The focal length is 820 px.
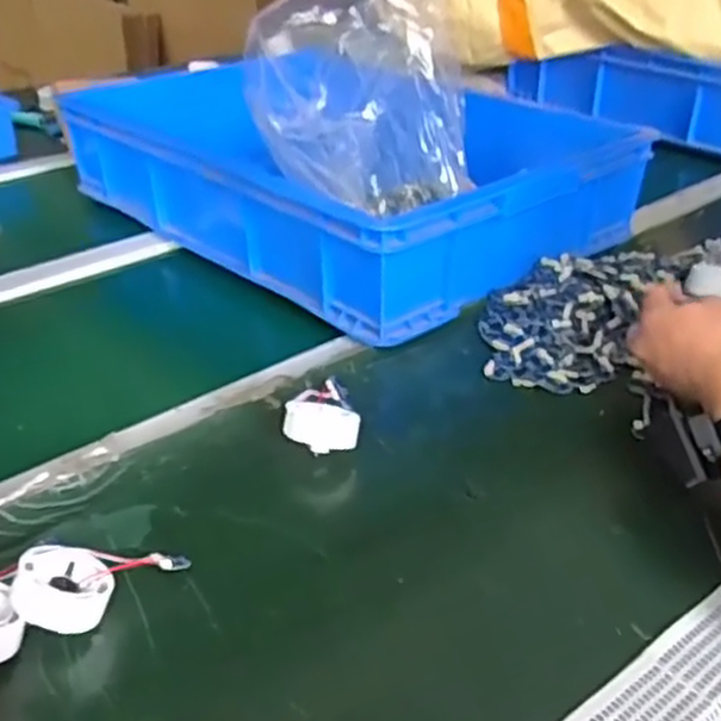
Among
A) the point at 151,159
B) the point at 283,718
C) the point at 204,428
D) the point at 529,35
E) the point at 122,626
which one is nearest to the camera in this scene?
the point at 283,718

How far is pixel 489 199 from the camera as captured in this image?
774mm

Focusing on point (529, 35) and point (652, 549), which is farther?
point (529, 35)

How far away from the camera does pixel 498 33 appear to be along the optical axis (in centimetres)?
132.1

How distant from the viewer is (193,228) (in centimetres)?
92.6

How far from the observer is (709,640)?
1.553 feet

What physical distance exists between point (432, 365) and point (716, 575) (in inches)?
12.56

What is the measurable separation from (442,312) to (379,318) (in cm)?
7.9

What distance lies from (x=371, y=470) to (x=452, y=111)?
14.94 inches

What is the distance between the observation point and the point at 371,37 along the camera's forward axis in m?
0.825

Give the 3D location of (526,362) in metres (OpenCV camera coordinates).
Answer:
(0.147, 0.005, 0.737)

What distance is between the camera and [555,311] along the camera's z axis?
78.6 cm

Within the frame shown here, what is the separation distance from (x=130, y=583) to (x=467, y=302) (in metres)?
0.446

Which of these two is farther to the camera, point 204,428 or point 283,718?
point 204,428

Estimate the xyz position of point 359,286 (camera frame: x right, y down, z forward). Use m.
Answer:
(-0.001, -0.062, 0.741)

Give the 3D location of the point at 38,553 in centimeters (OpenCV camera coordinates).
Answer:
(-19.0, 11.4, 46.9)

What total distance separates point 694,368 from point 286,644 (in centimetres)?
35.2

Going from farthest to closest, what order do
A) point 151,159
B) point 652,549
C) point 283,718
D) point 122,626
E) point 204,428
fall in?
point 151,159, point 204,428, point 652,549, point 122,626, point 283,718

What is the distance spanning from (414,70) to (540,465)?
0.394 meters

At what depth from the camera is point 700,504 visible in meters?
0.527

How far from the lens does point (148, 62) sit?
2.583m

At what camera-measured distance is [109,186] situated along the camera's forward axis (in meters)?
1.039
